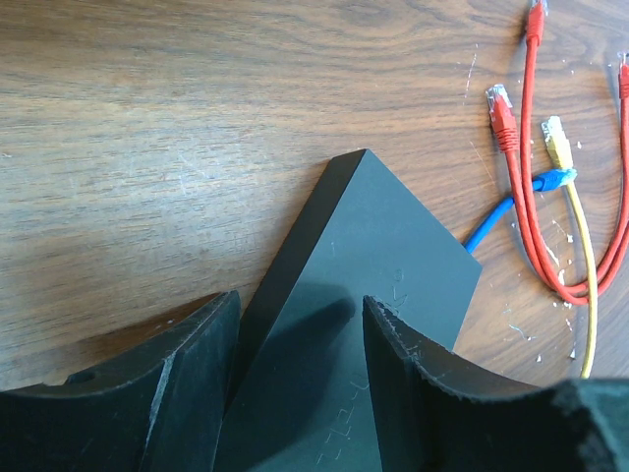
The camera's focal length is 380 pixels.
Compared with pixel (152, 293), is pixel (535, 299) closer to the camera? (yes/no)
no

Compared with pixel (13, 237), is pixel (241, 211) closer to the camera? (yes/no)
no

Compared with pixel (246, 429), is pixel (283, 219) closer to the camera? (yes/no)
no

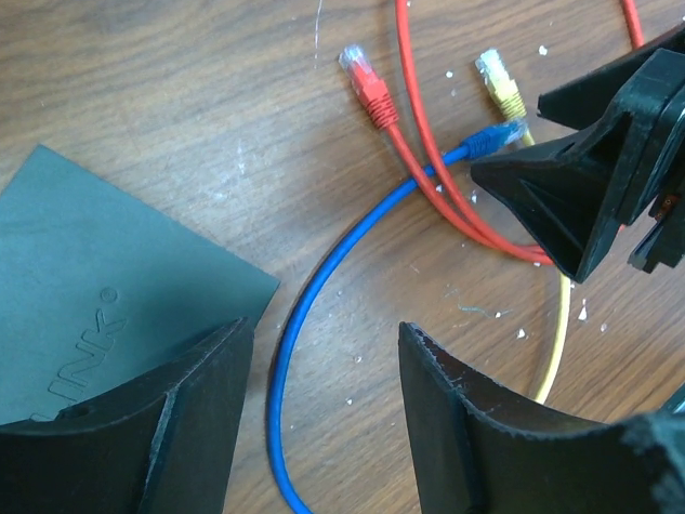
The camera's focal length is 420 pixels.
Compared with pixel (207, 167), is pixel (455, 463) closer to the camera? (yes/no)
yes

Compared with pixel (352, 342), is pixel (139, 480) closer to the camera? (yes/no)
yes

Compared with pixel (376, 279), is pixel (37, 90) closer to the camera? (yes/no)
yes

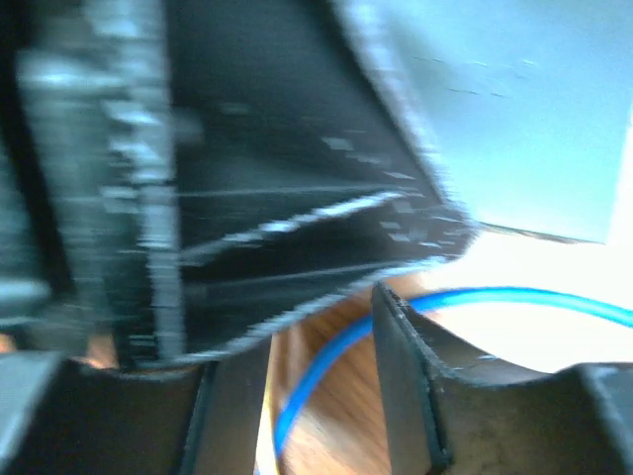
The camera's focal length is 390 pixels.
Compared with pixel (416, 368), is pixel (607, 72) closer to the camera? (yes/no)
no

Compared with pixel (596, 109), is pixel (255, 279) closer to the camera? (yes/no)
yes

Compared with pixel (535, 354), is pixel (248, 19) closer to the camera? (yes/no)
yes

